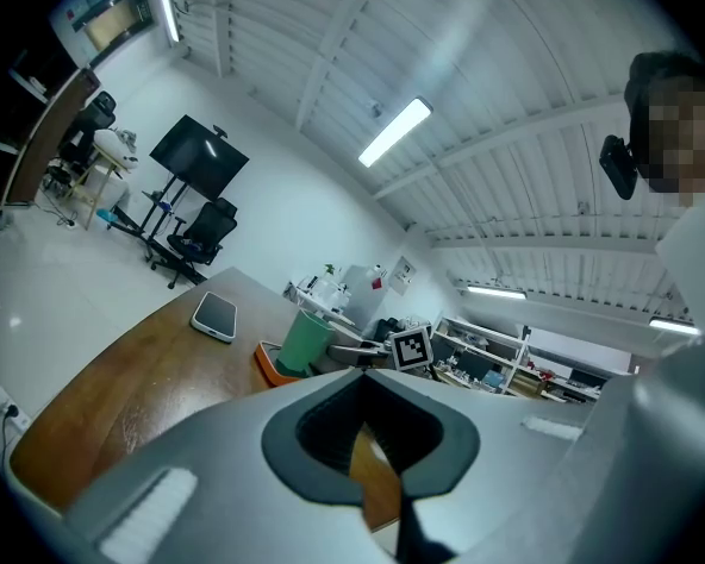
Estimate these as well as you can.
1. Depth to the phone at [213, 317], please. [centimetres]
26.9
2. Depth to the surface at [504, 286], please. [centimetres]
316.1
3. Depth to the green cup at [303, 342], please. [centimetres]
27.5
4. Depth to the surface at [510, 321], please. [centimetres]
323.9
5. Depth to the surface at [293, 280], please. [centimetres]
272.2
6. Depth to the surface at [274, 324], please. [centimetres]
48.9
